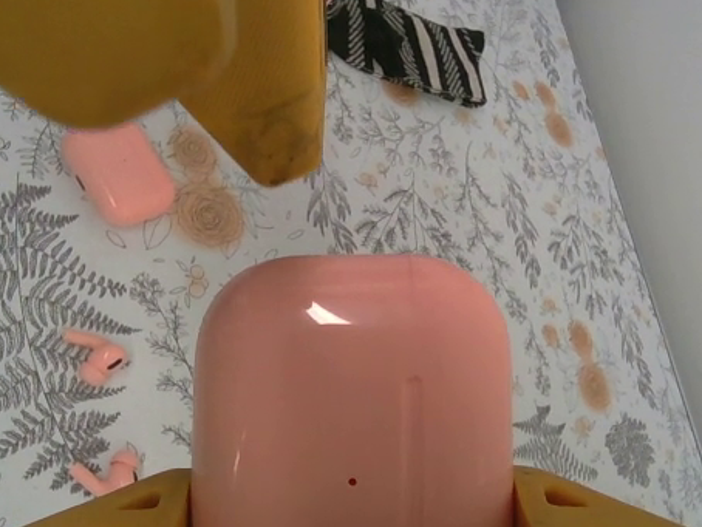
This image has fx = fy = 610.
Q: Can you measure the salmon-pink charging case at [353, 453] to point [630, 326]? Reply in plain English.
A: Best guess: 548 mm.
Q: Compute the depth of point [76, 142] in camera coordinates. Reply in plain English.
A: 311 mm.
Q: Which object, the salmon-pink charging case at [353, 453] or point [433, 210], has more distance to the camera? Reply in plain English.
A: Point [433, 210] is further away.
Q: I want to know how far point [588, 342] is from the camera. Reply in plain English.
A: 514 mm from the camera.
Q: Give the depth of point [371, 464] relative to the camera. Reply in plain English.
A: The depth is 75 mm.
